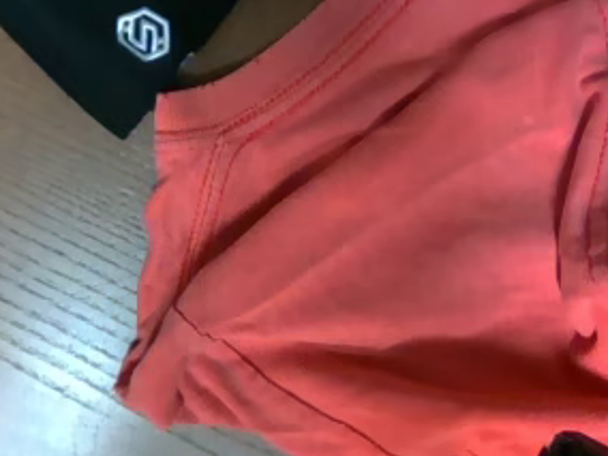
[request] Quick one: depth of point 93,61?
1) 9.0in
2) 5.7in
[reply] 1
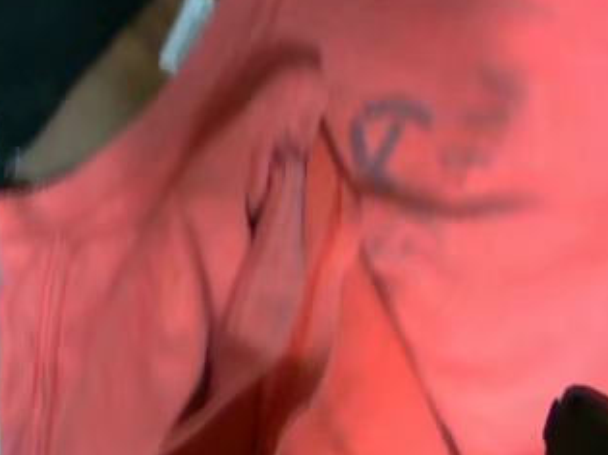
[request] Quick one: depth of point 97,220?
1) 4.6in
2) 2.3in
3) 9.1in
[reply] 3
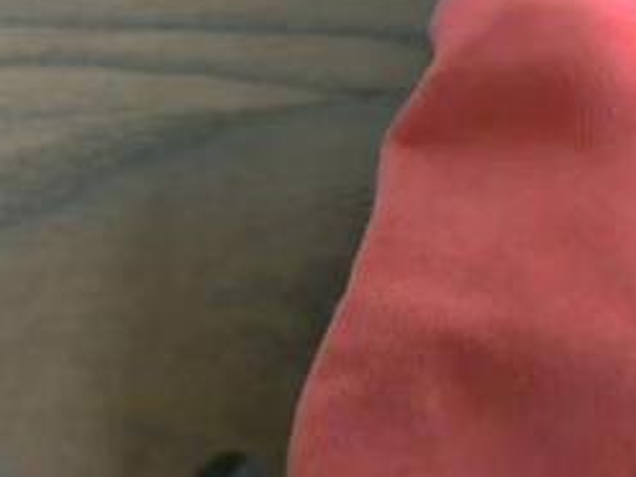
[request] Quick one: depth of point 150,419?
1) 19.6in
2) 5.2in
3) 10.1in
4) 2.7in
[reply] 2
